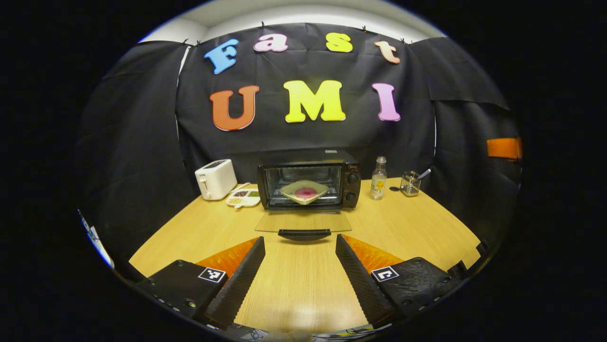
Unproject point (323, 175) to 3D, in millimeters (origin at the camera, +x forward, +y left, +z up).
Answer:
(669, -94, -7)

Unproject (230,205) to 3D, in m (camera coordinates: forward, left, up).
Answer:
(0.557, 0.293, -0.143)

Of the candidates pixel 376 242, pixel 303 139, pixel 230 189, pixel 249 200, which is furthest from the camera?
pixel 303 139

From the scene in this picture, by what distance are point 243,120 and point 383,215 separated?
83.7 centimetres

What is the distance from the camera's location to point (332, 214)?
480mm

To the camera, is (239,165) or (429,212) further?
(239,165)

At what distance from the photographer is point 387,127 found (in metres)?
0.748

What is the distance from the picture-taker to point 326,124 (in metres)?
0.771

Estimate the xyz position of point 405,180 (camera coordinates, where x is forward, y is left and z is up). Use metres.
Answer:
(0.541, -0.439, -0.030)

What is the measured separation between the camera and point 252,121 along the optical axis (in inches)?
29.77

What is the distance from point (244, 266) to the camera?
8.7 cm

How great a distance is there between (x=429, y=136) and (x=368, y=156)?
491mm

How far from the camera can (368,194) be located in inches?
23.33

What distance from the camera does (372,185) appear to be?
53.5 cm

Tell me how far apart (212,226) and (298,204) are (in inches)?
12.36

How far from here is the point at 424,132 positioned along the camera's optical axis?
700 millimetres

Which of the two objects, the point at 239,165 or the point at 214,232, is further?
the point at 239,165

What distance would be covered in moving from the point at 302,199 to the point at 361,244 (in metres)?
0.370

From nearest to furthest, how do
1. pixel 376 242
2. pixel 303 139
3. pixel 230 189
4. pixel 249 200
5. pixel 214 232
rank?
1. pixel 376 242
2. pixel 214 232
3. pixel 249 200
4. pixel 230 189
5. pixel 303 139

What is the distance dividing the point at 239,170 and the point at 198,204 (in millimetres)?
329

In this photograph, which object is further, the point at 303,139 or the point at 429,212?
the point at 303,139

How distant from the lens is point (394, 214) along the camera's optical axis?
43.4cm

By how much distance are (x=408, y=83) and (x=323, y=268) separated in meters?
1.150
